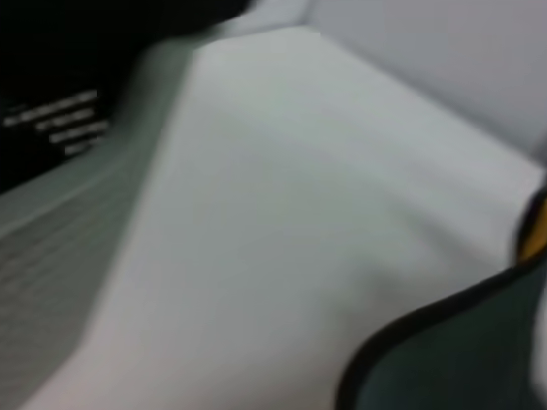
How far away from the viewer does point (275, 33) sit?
801 millimetres

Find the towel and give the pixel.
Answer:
(456, 378)

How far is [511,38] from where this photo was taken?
0.830 metres

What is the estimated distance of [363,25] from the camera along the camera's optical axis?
2.924ft

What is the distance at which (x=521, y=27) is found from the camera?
2.692ft

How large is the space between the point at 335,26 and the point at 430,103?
189 millimetres

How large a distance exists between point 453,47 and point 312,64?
0.734ft

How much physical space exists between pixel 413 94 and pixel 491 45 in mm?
125

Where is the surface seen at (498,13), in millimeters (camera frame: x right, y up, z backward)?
(295, 252, -823)

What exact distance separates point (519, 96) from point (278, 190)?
0.478 meters

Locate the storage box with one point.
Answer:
[27,258]

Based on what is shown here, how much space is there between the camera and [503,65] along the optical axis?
848mm

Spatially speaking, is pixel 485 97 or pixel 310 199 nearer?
pixel 310 199

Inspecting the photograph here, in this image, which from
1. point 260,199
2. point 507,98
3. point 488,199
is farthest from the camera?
point 507,98

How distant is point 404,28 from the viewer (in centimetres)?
87.2

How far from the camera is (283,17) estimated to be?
2.810 feet

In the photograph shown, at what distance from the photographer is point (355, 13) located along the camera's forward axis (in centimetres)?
88.8

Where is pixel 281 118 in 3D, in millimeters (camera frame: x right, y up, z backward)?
(9, 89, -624)

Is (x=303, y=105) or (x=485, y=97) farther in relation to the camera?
(x=485, y=97)
